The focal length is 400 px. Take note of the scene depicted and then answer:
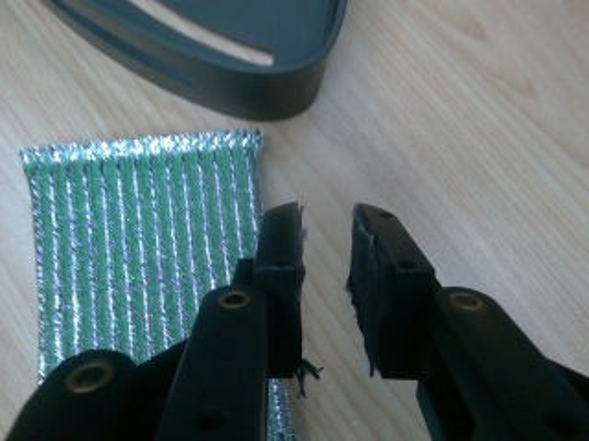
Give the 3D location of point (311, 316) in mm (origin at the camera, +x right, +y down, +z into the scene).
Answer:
(7, 40, 165)

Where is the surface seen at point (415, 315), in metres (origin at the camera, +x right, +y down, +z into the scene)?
(0.023, 0.018, 0.077)

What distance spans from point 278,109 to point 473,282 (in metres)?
0.112

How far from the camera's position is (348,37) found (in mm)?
188

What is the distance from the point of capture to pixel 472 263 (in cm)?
17.6

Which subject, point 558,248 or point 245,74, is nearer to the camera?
point 245,74

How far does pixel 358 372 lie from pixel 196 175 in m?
0.103

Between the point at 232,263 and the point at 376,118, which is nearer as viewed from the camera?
the point at 232,263

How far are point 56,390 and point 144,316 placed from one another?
0.324 ft

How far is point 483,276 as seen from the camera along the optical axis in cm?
17.6

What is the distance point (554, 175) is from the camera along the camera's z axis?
18.8 cm

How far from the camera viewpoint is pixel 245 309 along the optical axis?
0.230 ft

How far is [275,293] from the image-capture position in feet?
0.253

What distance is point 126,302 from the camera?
14.8 centimetres

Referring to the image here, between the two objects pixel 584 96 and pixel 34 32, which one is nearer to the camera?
pixel 34 32

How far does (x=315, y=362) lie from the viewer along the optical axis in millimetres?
162

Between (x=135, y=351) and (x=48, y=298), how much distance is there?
1.46 inches
